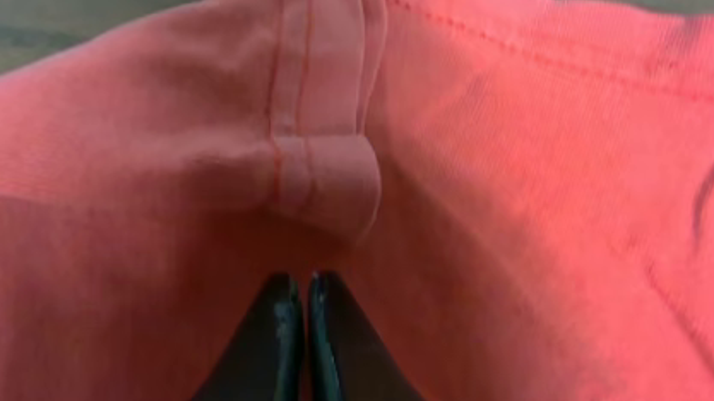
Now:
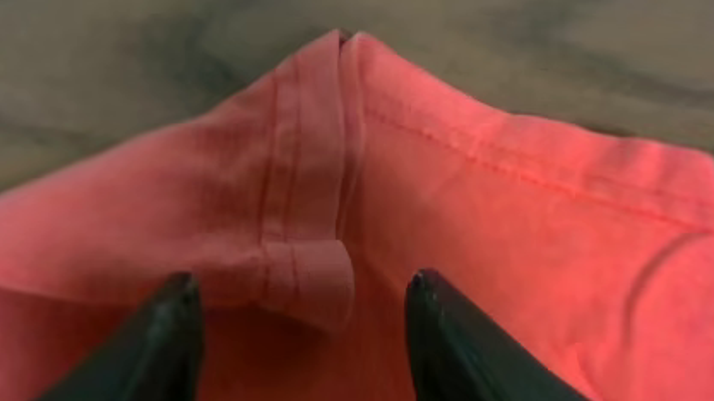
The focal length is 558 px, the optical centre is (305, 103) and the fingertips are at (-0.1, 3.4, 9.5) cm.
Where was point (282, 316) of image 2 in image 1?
[296, 222]
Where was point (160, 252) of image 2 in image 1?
[152, 148]
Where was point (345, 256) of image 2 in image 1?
[369, 151]
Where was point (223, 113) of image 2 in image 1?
out of view
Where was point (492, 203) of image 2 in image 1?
[535, 94]
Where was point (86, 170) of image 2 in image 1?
[65, 60]
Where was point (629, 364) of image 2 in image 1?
[700, 268]
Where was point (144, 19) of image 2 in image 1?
out of view
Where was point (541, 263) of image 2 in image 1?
[594, 158]
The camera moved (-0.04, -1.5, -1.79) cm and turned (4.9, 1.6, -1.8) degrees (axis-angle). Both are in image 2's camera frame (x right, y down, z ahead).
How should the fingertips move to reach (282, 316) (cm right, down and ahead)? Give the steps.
Match in image 1: (296, 222)
Lens distortion: small
With the camera's turn undone = (296, 222) rotated by (-4.9, -1.6, 1.8) degrees = (275, 272)
Parallax in y = 272 - 316 = -44 px
Pixels from centre = 272 - 103 = 169 px
Depth = (focal length · move down - pixels from centre · move ahead) / parallax = (558 · (-1.5) - 169 · (-1.79)) / (-44) = (-837 - (-302.51)) / (-44) = -534.49 / (-44) = 12.1 cm
Right of the camera = (x - centre x) · depth / focal length = (282 - 305) · 12.1 / 558 = -0.5 cm
Down from the camera = (y - centre y) · depth / focal length = (316 - 103) · 12.1 / 558 = 4.6 cm
From the fingertips = (right, down, depth) - fingertips = (-0.5, 4.6, 12.1) - (-0.1, 3.4, 9.5) = (-0.4, 1.2, 2.6) cm
Would closing now pinch that exact spot? no
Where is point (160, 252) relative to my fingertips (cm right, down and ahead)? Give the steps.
Match in image 1: (152, 148)
Lens distortion: small
With the camera's turn undone = (152, 148) rotated by (-4.9, -1.6, 1.8) degrees = (131, 192)
Parallax in y = 192 - 252 = -60 px
Pixels from centre = 192 - 103 = 89 px
Depth = (focal length · move down - pixels from centre · move ahead) / parallax = (558 · (-1.5) - 89 · (-1.79)) / (-60) = (-837 - (-159.31)) / (-60) = -677.69 / (-60) = 11.3 cm
Right of the camera = (x - centre x) · depth / focal length = (160 - 305) · 11.3 / 558 = -2.9 cm
Down from the camera = (y - centre y) · depth / focal length = (252 - 103) · 11.3 / 558 = 3.0 cm
From the fingertips = (right, down, depth) - fingertips = (-2.9, 3.0, 11.3) - (-0.1, 3.4, 9.5) = (-2.8, -0.4, 1.8) cm
Would closing now pinch that exact spot? no
